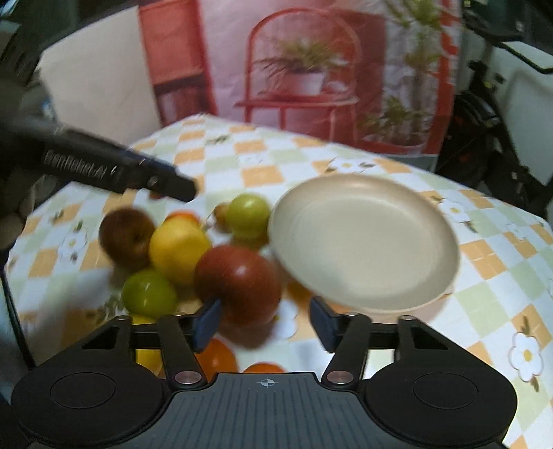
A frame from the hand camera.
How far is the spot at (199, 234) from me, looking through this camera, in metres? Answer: 0.215 metres
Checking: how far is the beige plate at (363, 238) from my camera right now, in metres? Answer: 0.252 metres
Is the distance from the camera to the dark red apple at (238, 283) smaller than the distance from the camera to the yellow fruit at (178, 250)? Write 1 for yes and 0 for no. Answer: 1
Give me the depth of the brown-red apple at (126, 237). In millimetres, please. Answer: 211 millimetres
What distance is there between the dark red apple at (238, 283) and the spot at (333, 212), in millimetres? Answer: 160 millimetres
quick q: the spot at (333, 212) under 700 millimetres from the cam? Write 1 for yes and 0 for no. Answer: 1
